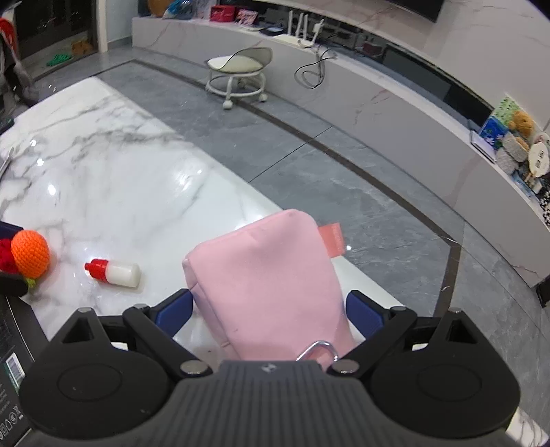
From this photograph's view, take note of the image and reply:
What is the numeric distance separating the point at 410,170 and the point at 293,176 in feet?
1.903

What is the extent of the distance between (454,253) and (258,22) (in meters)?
1.666

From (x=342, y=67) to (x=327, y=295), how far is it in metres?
1.128

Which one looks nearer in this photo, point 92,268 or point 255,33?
point 92,268

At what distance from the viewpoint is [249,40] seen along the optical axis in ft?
3.585

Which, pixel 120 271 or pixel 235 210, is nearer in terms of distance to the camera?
pixel 120 271

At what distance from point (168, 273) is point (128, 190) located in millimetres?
106

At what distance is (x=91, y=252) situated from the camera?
0.187 metres

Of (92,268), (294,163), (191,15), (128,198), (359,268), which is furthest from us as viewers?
(191,15)

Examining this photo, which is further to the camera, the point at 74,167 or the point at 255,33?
the point at 255,33

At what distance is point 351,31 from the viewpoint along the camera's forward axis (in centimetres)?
97.4

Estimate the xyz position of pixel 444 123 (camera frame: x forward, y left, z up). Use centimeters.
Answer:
(82.3, -72.5, 44.7)

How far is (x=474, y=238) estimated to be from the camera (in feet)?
2.951

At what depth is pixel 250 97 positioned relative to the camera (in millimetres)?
1193

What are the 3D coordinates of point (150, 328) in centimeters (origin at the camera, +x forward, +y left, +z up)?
(7.3, 3.9, -3.1)

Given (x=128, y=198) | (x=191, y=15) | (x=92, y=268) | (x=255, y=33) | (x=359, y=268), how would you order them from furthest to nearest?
(x=191, y=15) → (x=255, y=33) → (x=359, y=268) → (x=128, y=198) → (x=92, y=268)

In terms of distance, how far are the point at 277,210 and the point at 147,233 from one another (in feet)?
0.405

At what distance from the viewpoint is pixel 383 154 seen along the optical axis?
1.073 meters

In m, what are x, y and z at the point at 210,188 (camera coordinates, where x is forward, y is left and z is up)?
(0.250, 0.060, 0.043)

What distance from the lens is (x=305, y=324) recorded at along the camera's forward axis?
13.1 centimetres

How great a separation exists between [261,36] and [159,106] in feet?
2.055

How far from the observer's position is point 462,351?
54 mm

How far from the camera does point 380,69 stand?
3.364 ft
